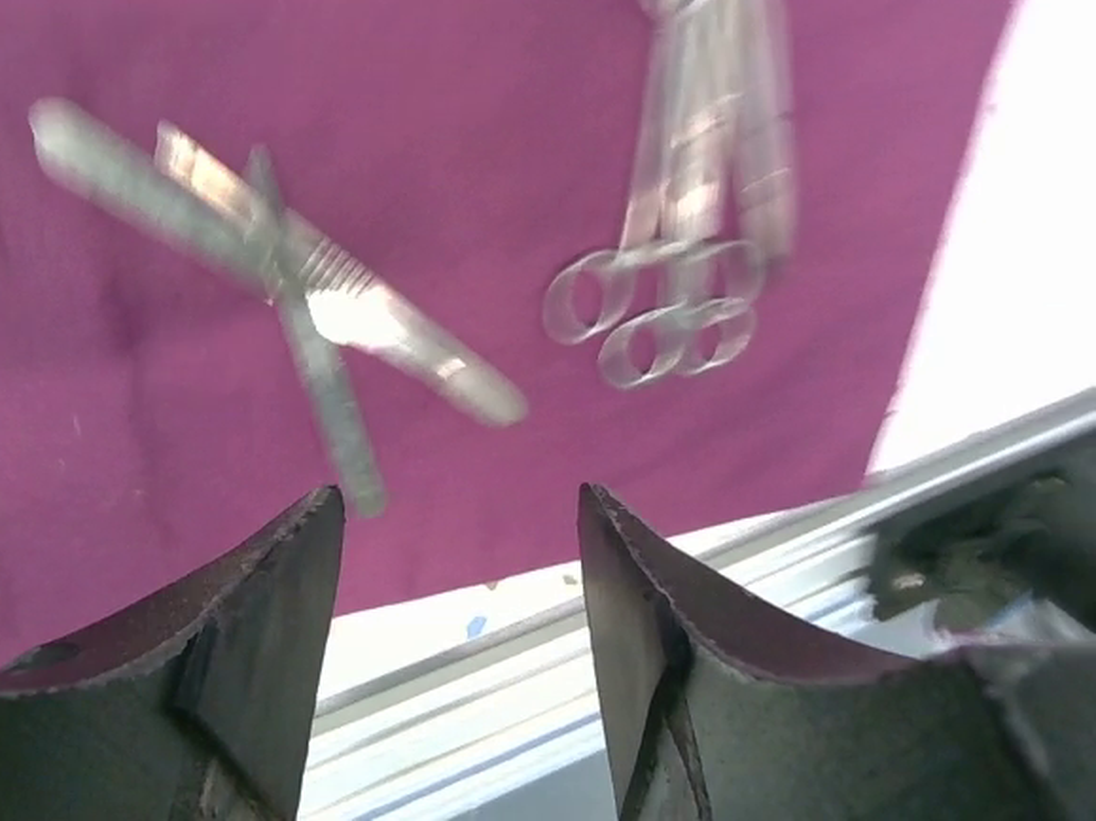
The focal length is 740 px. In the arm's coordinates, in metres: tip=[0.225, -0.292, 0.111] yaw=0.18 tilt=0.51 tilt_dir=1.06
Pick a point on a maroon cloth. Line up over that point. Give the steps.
Maroon cloth: at (97, 415)
Spot straight below the gripper: (370, 324)
Gap right in the picture ≈ -0.080 m
Gap up in the picture ≈ -0.018 m
Picture right, in the arm's axes = (cos(yaw), sin(yaw)) = (cos(0.18), sin(0.18)) = (0.984, 0.179)
Picture up, in the arm's axes = (-sin(yaw), cos(yaw)) = (-0.179, 0.984)
Move = gap right * picture right + gap up * picture up = -0.080 * (0.984, 0.179) + (-0.018) * (-0.179, 0.984) = (-0.075, -0.032) m
Goal = tip + move = (0.225, -0.292) + (-0.075, -0.032) = (0.150, -0.324) m
Length of the move = sqrt((-0.075)^2 + (-0.032)^2) = 0.082 m
Lined up before moving (within 0.02 m)? 0.082 >= 0.02, so no
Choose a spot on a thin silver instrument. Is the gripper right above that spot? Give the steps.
Thin silver instrument: at (320, 366)
Spot straight below the gripper: (370, 324)
Gap right in the picture ≈ -0.015 m
Gap up in the picture ≈ -0.011 m
Picture right, in the arm's axes = (cos(yaw), sin(yaw)) = (cos(0.18), sin(0.18)) = (0.984, 0.179)
Picture up, in the arm's axes = (-sin(yaw), cos(yaw)) = (-0.179, 0.984)
Move = gap right * picture right + gap up * picture up = -0.015 * (0.984, 0.179) + (-0.011) * (-0.179, 0.984) = (-0.013, -0.014) m
Goal = tip + move = (0.225, -0.292) + (-0.013, -0.014) = (0.212, -0.306) m
Length of the move = sqrt((-0.013)^2 + (-0.014)^2) = 0.019 m
Lined up (within 0.02 m)? 0.019 < 0.02, so yes
